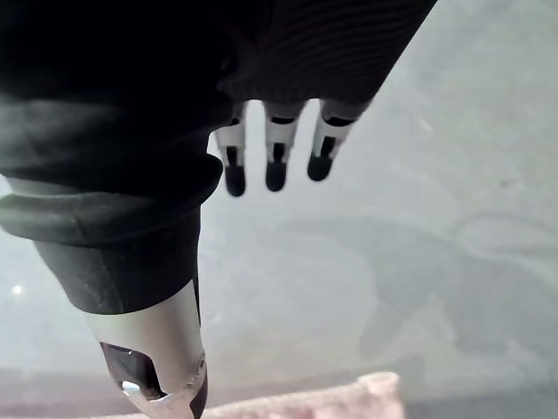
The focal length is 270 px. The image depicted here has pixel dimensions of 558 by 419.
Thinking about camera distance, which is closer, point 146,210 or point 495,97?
point 146,210

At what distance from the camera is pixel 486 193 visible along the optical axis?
299 mm

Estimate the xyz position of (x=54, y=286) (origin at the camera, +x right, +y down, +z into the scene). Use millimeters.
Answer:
(-163, 56, 186)

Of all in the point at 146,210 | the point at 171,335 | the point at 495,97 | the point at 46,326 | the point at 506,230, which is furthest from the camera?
the point at 495,97

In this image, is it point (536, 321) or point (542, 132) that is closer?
point (536, 321)

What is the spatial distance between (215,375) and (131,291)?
0.168 metres

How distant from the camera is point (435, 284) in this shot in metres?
0.257

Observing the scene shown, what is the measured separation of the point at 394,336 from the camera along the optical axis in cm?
23.5

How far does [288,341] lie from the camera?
0.701 ft

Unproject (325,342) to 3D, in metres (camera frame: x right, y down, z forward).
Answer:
(0.038, 0.111, 0.220)

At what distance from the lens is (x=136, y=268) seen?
0.062 metres

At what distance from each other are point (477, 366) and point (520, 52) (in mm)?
414

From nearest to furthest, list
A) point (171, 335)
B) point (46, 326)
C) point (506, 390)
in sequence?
1. point (171, 335)
2. point (46, 326)
3. point (506, 390)

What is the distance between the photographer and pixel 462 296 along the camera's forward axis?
0.851 feet

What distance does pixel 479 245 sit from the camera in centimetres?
27.9

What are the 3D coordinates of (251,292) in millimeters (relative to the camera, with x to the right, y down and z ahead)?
(-23, 68, 217)

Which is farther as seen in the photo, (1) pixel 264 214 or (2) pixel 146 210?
(1) pixel 264 214

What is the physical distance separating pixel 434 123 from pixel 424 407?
0.283m

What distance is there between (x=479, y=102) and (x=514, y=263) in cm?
19.2

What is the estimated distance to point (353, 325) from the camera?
229 mm

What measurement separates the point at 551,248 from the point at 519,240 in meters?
0.045

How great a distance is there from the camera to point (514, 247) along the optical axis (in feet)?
0.945

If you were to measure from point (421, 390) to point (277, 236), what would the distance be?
0.592 feet
